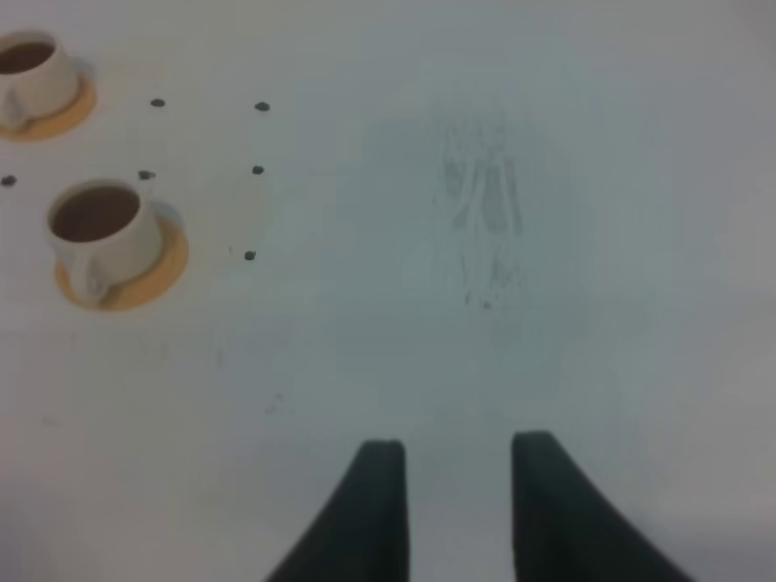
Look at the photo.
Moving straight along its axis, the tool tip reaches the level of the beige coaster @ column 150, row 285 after 12 in.
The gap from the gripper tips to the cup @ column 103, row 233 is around 15 in.
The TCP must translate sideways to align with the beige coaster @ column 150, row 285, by 6 in left.
